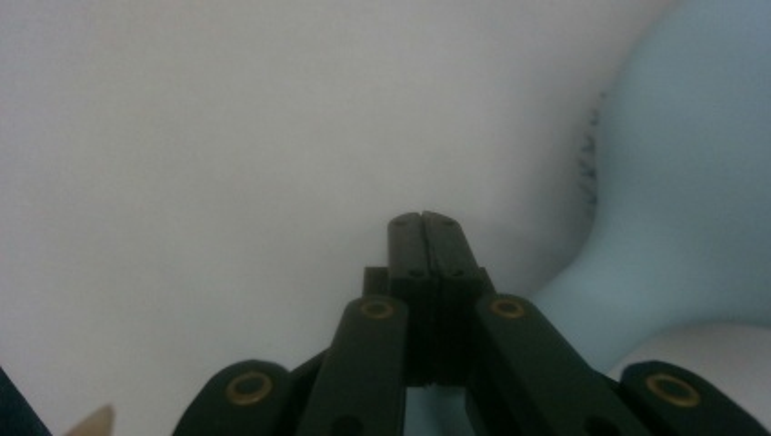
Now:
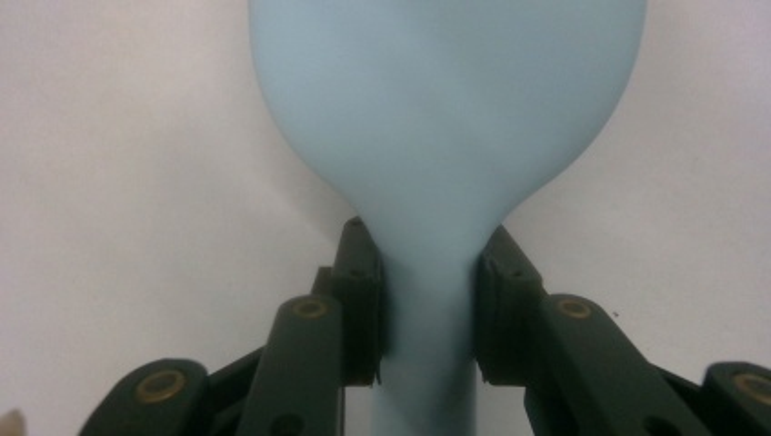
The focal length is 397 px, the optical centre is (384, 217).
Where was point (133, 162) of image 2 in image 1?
[316, 180]
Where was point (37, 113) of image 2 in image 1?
[218, 125]
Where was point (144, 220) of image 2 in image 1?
[324, 247]
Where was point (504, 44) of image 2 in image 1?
out of view
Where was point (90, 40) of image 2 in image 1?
[279, 49]
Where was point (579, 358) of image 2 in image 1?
on the gripper
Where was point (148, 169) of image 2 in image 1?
[332, 189]
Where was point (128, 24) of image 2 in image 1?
[321, 31]
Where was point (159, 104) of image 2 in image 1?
[349, 116]
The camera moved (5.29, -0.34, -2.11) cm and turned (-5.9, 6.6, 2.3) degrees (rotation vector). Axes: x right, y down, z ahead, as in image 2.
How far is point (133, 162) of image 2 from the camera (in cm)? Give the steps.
Same point in image 1: (316, 180)
Lens distortion: small
Without the rotation = (316, 180) rotated by (5.9, -6.6, -2.3) degrees = (264, 140)
Shift in x = 264 − 133 = 131 px
Pixels from centre = 264 − 384 = -120 px
Depth = (focal length × move right − pixels from centre × move ahead) ÷ shift = (397 × 5.29 − (-120) × (-2.11)) ÷ 131 = (2100.13 − 253.2) ÷ 131 = 1846.93 ÷ 131 = 14.1 cm
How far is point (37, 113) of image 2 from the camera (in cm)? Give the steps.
Same point in image 1: (218, 125)
Lens distortion: small
Without the rotation = (218, 125) rotated by (5.9, -6.6, -2.3) degrees = (150, 82)
Shift in x = 150 − 37 = 113 px
Pixels from centre = 150 − 384 = -234 px
Depth = (focal length × move right − pixels from centre × move ahead) ÷ shift = (397 × 5.29 − (-234) × (-2.11)) ÷ 113 = (2100.13 − 493.74) ÷ 113 = 1606.39 ÷ 113 = 14.2 cm
